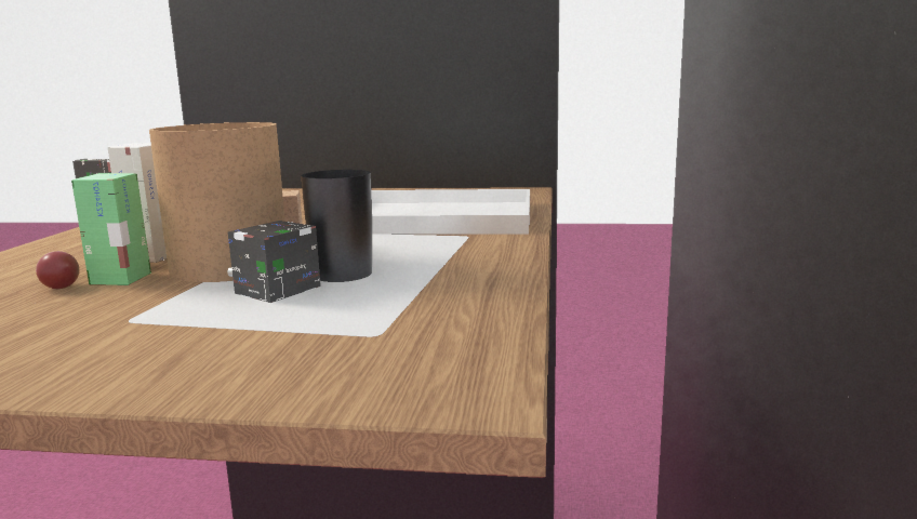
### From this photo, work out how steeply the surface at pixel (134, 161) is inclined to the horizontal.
90°

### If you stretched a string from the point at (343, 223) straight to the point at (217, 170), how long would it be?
14 cm

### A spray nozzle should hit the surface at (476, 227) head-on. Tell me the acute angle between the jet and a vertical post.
90°

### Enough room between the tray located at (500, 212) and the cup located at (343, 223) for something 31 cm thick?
no

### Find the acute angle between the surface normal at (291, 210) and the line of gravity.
90°

